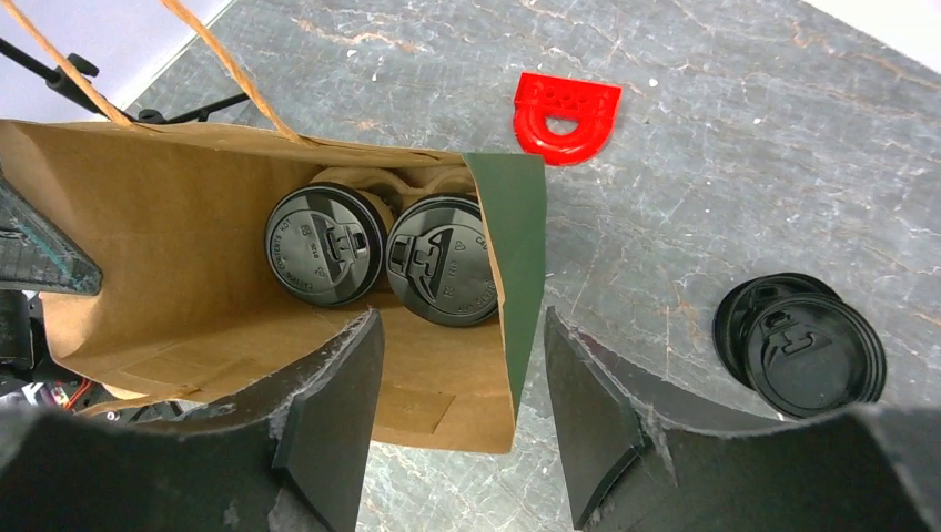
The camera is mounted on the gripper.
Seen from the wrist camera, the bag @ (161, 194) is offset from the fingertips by one hundred seventy-four millimetres to the left.
